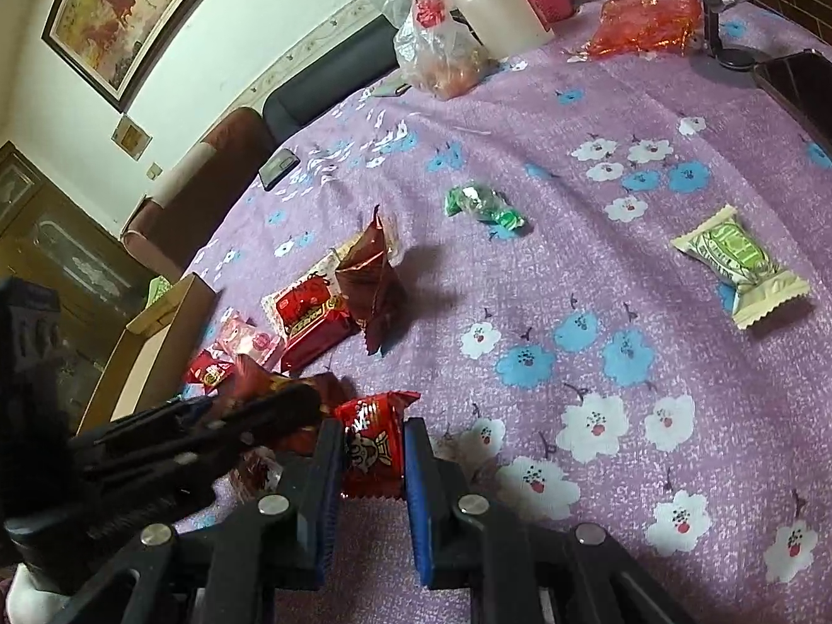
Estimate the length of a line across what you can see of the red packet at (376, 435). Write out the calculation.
Physical size ≈ 3.2 cm
Edge pixels: (376, 394), (376, 496)
Size in pixels = 496 - 394 = 102 px
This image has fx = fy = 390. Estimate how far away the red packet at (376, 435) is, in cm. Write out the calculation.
Depth = focal length · physical size / size in pixels = 390 · 3.2 / 102 = 12.2 cm
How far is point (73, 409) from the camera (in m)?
2.45
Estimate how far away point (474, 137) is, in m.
0.24
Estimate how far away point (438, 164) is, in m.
0.28
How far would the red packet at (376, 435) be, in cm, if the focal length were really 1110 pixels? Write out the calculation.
Depth = focal length · physical size / size in pixels = 1110 · 3.2 / 102 = 34.8 cm
